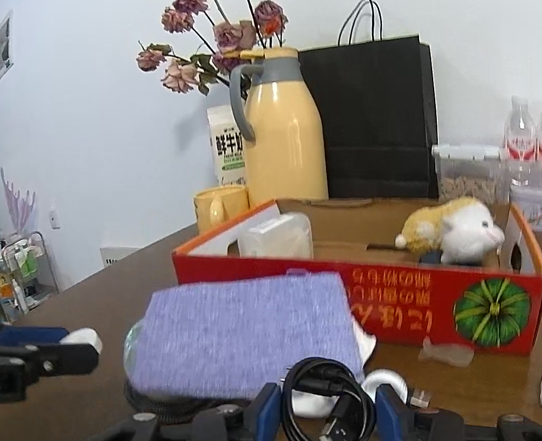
Looking at the surface at (416, 236) and the surface at (297, 86), what sits nearer the lens is the surface at (416, 236).
From the lens, the surface at (448, 317) is about 25.6cm away.
Between the surface at (372, 132) and the surface at (65, 171), the greater distance from the camera belongs to the surface at (65, 171).
The distance between the camera and the surface at (446, 31) comes out to 63.4cm.
Along the camera's viewing axis, the surface at (356, 193) is 70.8cm out.
Going straight from the surface at (372, 132) to the surface at (448, 317) covers 47.3cm.
